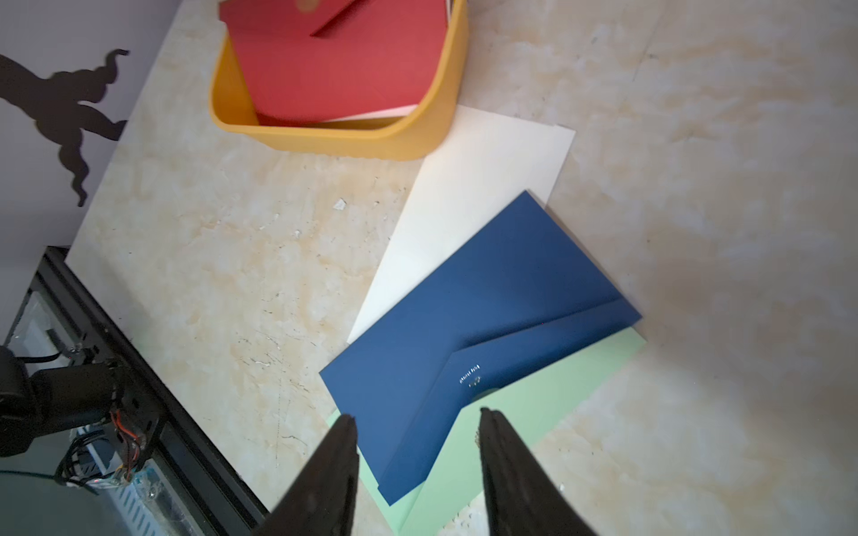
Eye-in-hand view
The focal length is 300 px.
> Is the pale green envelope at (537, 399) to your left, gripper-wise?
nope
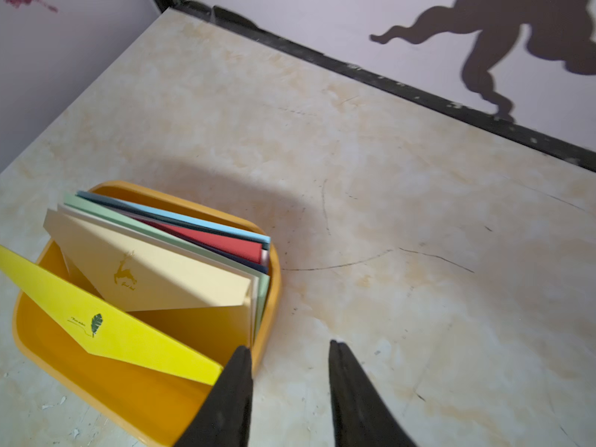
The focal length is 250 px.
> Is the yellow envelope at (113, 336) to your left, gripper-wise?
yep
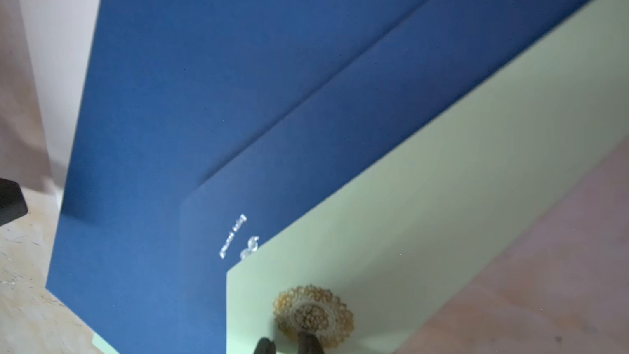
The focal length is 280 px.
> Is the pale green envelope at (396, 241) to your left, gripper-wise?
nope
